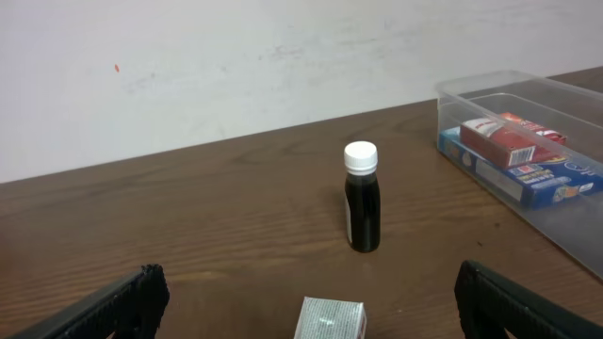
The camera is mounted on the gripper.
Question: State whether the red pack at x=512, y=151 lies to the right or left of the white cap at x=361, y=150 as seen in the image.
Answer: Right

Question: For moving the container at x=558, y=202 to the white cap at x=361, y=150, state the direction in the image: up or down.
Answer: Up

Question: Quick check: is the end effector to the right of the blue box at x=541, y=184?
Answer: No

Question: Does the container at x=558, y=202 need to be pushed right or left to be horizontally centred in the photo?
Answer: Left

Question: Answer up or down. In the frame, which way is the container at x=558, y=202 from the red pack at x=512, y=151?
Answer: Down

